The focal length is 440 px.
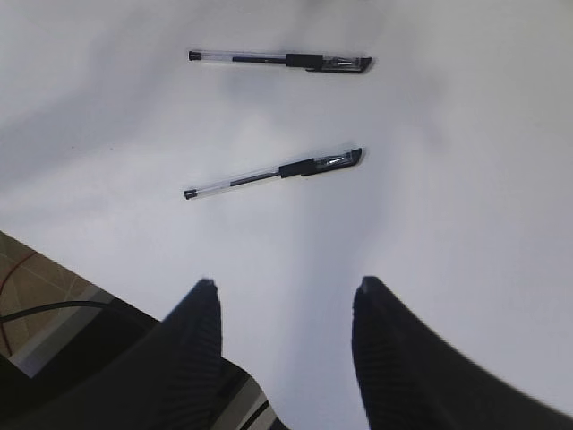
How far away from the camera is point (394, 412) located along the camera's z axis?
83 mm

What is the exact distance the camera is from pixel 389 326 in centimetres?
9.0

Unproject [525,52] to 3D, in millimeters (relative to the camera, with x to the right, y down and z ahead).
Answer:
(180, -111, 338)

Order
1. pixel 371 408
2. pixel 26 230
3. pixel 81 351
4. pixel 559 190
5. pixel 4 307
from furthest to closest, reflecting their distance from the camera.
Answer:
1. pixel 4 307
2. pixel 81 351
3. pixel 26 230
4. pixel 559 190
5. pixel 371 408

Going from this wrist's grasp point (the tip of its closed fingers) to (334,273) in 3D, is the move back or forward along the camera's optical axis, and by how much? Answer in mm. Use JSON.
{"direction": "forward", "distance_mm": 235}

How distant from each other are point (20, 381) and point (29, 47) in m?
0.422

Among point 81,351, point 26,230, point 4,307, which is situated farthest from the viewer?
point 4,307

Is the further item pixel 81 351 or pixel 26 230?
pixel 81 351

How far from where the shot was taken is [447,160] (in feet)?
1.131

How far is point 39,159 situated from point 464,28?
376mm

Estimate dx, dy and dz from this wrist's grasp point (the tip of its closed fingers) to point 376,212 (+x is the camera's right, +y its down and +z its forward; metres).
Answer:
(0.072, -0.014, 0.231)

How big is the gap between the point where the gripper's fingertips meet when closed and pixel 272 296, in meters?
0.250

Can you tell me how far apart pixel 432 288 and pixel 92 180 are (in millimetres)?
301

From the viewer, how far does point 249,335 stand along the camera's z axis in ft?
1.203

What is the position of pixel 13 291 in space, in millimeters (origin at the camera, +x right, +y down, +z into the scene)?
(-770, 263, 1244)

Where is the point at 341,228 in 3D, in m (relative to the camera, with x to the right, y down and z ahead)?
(0.043, 0.025, 0.356)

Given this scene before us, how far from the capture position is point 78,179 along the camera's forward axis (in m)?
0.392

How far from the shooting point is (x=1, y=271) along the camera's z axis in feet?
4.116

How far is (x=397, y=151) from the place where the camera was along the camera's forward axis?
1.150 feet

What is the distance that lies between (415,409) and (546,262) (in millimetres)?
314

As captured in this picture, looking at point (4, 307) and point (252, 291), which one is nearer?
point (252, 291)

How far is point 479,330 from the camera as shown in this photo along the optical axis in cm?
33.9

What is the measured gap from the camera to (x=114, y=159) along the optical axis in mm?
387

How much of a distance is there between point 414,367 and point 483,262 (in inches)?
11.57

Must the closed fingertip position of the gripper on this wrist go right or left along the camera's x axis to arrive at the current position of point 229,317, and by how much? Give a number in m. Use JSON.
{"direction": "left", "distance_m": 0.048}

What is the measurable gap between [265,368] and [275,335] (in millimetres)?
29

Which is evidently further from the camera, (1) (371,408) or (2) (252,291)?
(2) (252,291)
